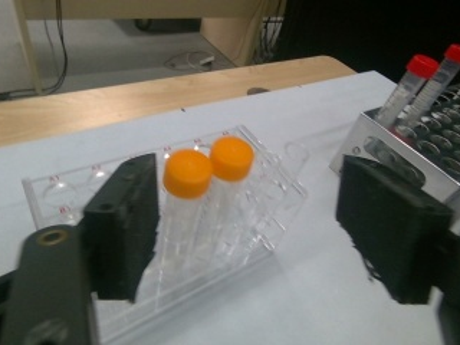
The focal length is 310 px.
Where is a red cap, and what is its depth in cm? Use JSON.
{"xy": [423, 66], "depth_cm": 25.2}
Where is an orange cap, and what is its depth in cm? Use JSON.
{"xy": [189, 170], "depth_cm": 13.2}
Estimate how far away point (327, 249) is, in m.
0.268
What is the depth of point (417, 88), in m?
0.266
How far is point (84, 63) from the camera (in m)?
1.699
